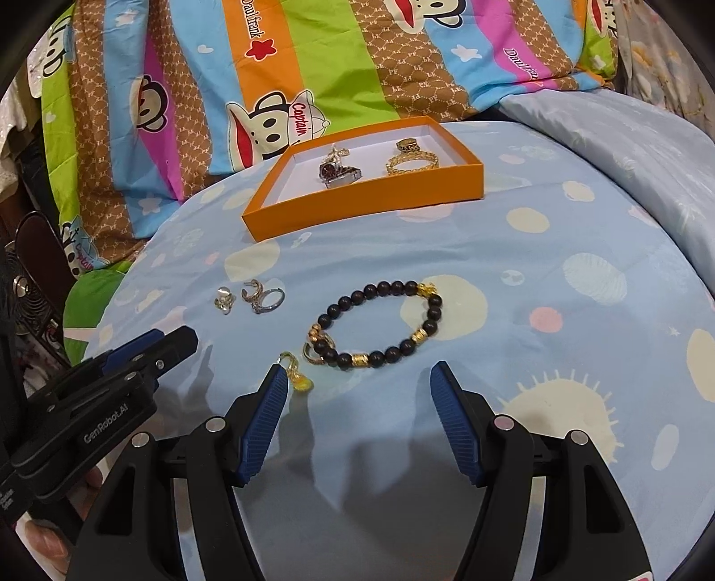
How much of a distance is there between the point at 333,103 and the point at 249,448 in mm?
574

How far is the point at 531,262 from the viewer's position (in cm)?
14.8

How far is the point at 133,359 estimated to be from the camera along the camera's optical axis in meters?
0.105

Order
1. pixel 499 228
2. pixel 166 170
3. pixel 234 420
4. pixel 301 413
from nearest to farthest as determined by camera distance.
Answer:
pixel 234 420 → pixel 301 413 → pixel 499 228 → pixel 166 170

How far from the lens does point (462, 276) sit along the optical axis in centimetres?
15.6

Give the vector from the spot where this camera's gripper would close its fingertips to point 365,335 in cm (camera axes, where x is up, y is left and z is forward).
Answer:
(1.8, -0.3, 1.8)

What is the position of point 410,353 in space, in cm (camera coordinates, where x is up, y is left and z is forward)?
(-2.6, -2.5, 13.2)

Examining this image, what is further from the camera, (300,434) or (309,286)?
(309,286)

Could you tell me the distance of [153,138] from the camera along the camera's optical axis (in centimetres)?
47.3

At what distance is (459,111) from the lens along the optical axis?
15.07 inches

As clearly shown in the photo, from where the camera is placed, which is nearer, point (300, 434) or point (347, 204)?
point (300, 434)

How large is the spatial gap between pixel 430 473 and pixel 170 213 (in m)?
0.732

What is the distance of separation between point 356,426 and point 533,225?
0.179m

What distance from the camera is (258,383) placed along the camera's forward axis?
14.5 cm

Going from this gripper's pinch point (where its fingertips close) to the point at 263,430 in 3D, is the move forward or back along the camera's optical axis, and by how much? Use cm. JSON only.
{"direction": "back", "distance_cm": 4.6}

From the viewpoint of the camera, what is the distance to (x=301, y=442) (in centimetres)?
11.7

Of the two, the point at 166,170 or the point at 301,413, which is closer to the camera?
the point at 301,413

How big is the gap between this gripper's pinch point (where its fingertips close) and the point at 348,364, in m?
0.009

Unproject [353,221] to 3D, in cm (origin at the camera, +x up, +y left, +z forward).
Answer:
(6.4, 0.4, 21.7)

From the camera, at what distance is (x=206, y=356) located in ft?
0.554

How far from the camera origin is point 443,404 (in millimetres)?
98

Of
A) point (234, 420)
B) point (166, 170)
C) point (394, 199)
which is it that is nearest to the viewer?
point (234, 420)

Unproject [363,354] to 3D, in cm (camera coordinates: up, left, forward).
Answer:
(-2.7, -0.2, 13.5)

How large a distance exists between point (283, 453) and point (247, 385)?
0.049m

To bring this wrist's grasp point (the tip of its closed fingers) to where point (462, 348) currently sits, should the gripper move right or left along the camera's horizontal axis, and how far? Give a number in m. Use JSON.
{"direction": "right", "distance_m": 0.049}

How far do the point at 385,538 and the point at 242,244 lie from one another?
0.851 feet

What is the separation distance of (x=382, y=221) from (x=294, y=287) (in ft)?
0.279
